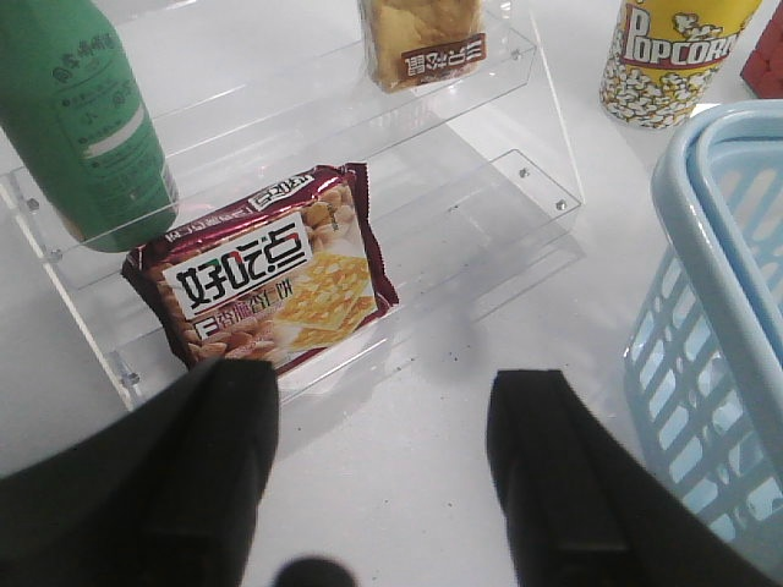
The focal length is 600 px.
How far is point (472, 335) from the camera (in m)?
0.434
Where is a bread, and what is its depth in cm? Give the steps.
Location: (422, 43)
Endpoints: (365, 47), (484, 32)
Apparent size = √((484 − 365)² + (47 − 32)²) = 120 px
True size ≈ 8.2 cm
Depth = focal length × true size ÷ apparent size = 600 × 8.2 ÷ 120 = 41.0 cm
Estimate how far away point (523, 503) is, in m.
0.090
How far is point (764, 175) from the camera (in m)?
0.318
